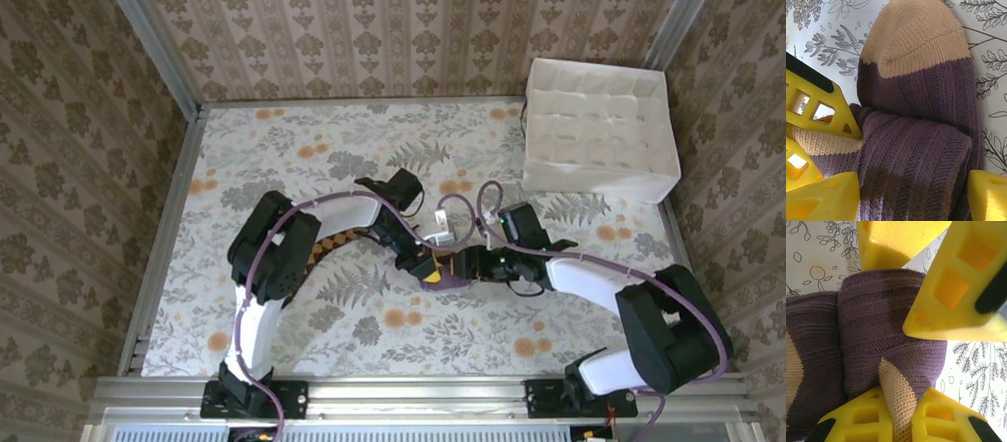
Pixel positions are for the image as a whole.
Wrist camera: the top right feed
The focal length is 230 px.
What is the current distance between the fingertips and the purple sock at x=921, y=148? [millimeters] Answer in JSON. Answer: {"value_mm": 16}
